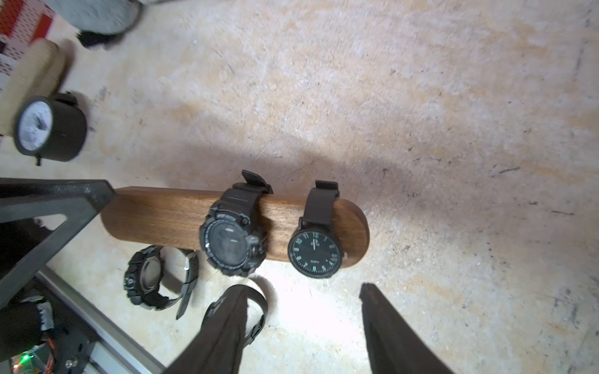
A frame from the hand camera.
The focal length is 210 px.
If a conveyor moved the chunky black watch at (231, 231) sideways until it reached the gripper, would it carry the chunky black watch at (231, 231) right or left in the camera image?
Right.
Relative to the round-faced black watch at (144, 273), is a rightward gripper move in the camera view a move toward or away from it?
Away from.
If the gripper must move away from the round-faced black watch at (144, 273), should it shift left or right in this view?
Right.
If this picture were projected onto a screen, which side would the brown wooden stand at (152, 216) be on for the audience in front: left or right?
Left.
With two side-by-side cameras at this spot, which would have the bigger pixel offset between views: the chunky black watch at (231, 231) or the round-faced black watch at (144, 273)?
The chunky black watch.
